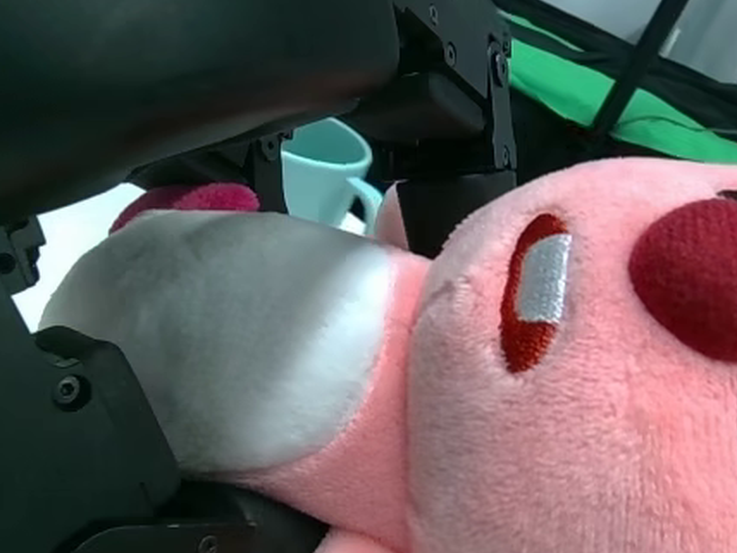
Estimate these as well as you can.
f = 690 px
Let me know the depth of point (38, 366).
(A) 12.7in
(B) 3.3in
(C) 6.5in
B
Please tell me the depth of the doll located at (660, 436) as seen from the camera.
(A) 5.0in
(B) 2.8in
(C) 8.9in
B
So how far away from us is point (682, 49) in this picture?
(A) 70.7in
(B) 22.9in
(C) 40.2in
A
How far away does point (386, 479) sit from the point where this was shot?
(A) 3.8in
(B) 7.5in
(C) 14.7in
A
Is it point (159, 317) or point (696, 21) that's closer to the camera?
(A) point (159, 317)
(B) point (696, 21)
A
